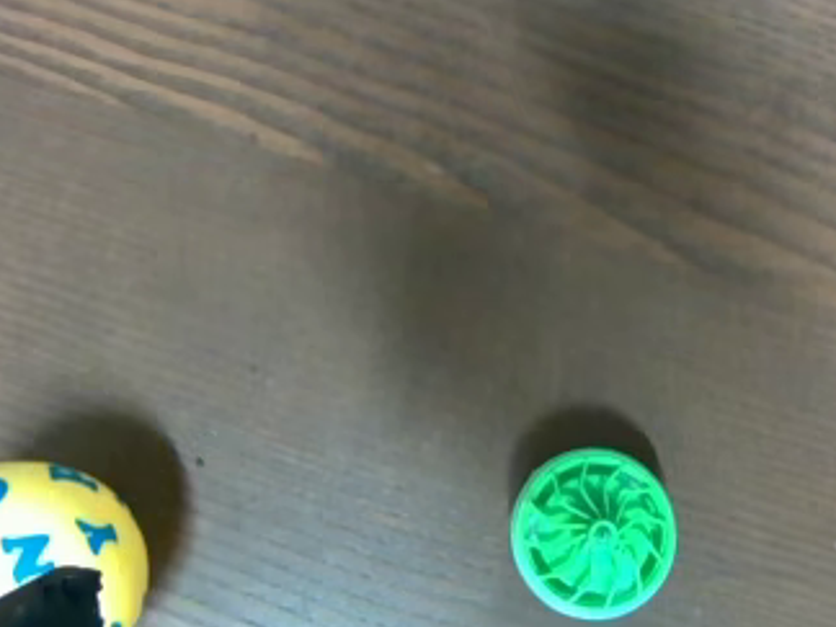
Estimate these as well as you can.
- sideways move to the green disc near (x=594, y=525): 3.1 centimeters right
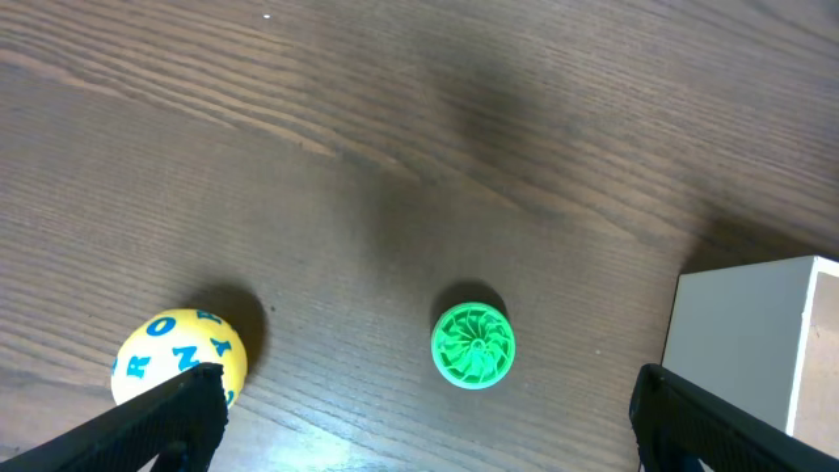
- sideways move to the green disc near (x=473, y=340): 3.2 centimeters right
